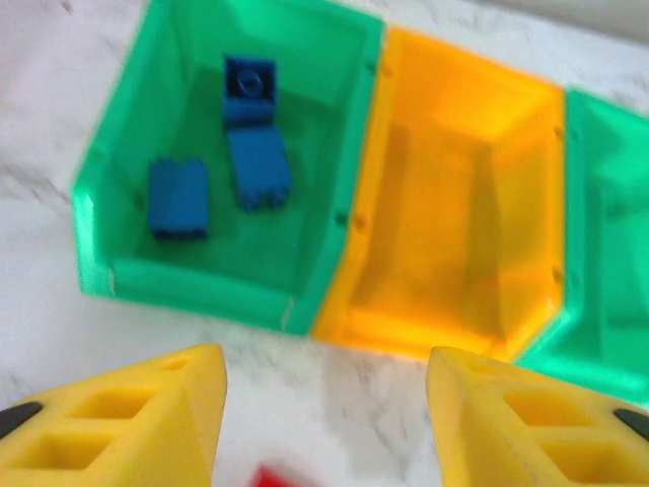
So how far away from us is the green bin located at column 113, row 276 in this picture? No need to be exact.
Roughly 20 centimetres from the viewpoint.
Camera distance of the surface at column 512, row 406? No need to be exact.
I'd estimate 7 centimetres.
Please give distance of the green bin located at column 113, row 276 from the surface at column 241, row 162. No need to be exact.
About 9 centimetres apart.
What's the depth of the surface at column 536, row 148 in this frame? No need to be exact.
24 centimetres from the camera.
